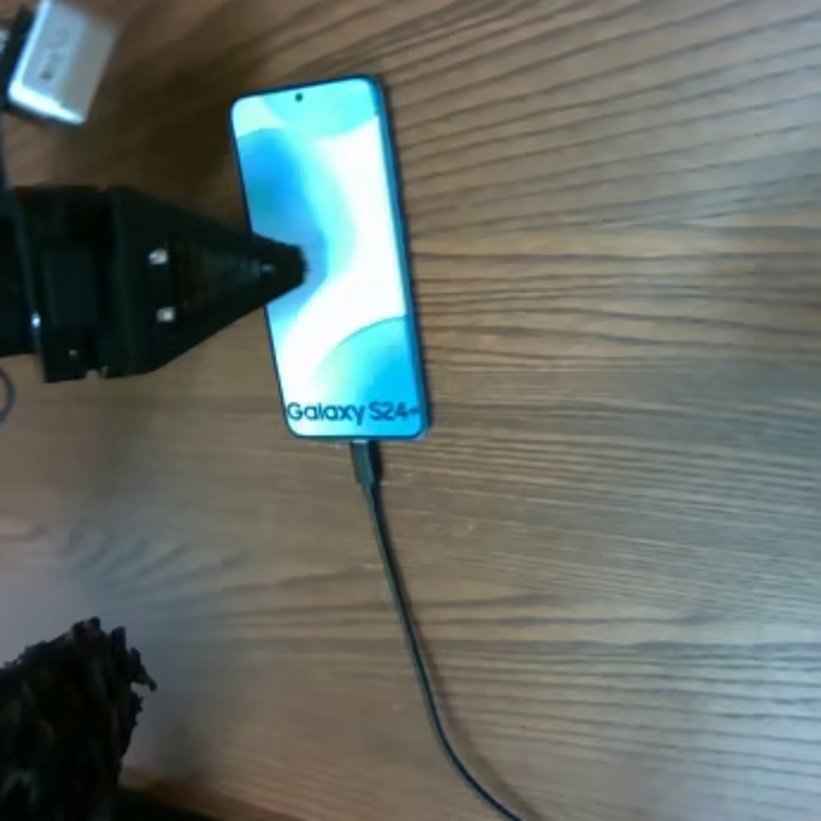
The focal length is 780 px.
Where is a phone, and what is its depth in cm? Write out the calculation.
Location: (312, 132)
Edges: (303, 84), (367, 438)
Span in pixels = sqrt((367 - 303)^2 + (438 - 84)^2) = 360 px
Actual span: about 15.6 cm
Depth = focal length * actual span / span in pixels = 780 * 15.6 / 360 = 33.8 cm
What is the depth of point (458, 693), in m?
0.39
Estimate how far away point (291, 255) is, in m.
0.33
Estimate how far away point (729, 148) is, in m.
0.27
